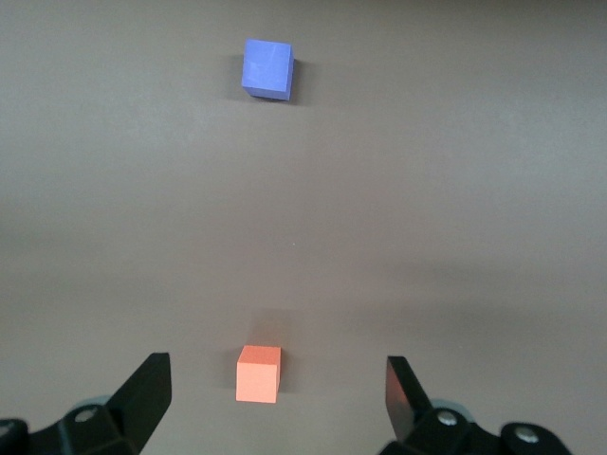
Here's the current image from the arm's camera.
Given the gripper's current pointing direction, how far ahead of the fingertips is the blue block near (268, 61) in mm?
About 342 mm.
how far do I still have to push forward to be even with the orange block near (258, 369)
Measure in mm.
About 365 mm.
How far should the hand move laterally to line up with the blue block near (268, 61) in mm?
34 mm left.
What's the gripper-frame vertical offset between the gripper's line and the blue block near (268, 61) in mm?
240 mm up.
Horizontal and vertical move so the jaws point at the orange block near (258, 369) in mm?
57 mm left / 194 mm down.
